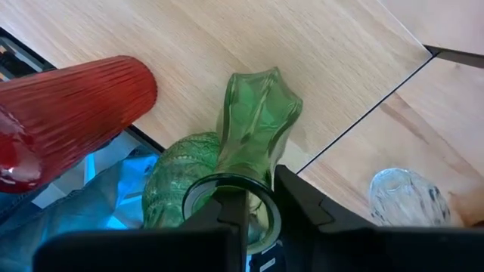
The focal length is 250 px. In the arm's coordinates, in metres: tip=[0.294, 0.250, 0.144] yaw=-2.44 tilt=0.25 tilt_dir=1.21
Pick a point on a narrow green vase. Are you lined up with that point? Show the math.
Narrow green vase: pixel (253, 136)
Spot straight below the gripper: (264, 175)
Offset right in the image ≈ -0.008 m
Offset up in the image ≈ 0.012 m
Image right, in the arm's axes = (cos(yaw), sin(yaw)) = (cos(-2.44), sin(-2.44)) = (-0.764, -0.645)
Image up, in the arm's axes = (-sin(yaw), cos(yaw)) = (0.645, -0.764)
Move = offset right × image right + offset up × image up = -0.008 × (-0.764, -0.645) + 0.012 × (0.645, -0.764) = (0.014, -0.004) m
Goal = tip + move = (0.294, 0.250) + (0.014, -0.004) = (0.308, 0.246) m
Distance to move = √(0.014² + (-0.004)²) = 0.015 m
Lined up (within 0.02 m)? 0.015 < 0.02, so yes
